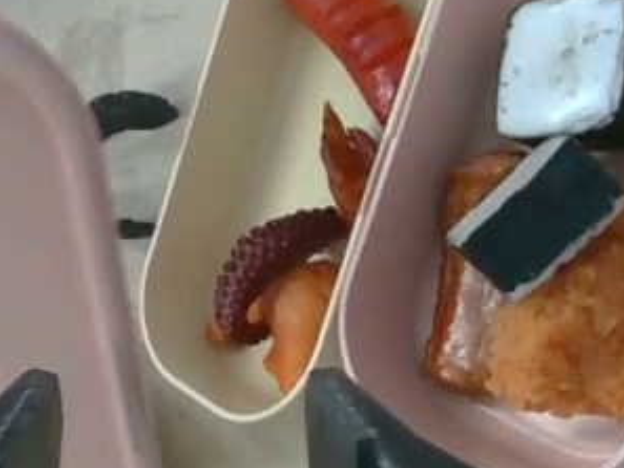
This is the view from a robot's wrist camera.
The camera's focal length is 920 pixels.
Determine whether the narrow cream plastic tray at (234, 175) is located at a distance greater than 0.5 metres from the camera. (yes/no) No.
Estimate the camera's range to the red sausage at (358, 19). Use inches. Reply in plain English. From the lens, the red sausage at (358, 19) is about 12.5 inches away.
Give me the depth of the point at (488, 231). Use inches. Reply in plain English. The camera sees the point at (488, 231) at a depth of 9.3 inches.
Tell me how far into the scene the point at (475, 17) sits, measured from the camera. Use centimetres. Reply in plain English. From the viewpoint of this photo, the point at (475, 17) is 28.6 centimetres away.
